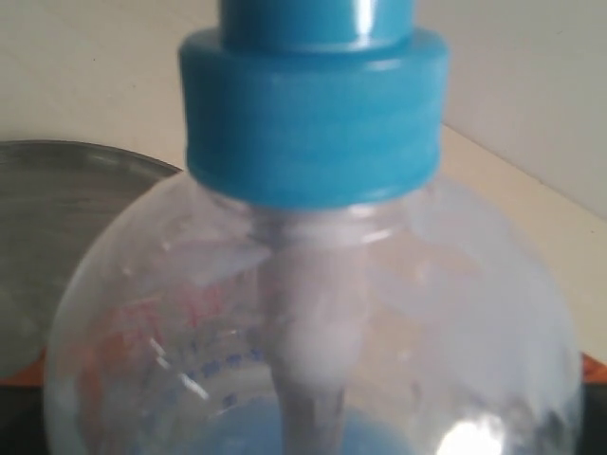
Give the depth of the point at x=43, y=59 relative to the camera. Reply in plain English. That's 15.1 in.
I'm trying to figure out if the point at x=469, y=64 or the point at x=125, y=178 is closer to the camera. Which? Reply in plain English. The point at x=125, y=178 sits closer.
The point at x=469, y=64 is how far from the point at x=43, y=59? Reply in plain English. That's roughly 14.6 in.
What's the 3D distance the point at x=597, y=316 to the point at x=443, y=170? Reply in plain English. About 6.5 in.
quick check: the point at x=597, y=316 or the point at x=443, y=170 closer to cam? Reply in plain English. The point at x=597, y=316 is closer to the camera.
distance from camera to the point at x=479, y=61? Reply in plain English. Depth: 17.1 in.
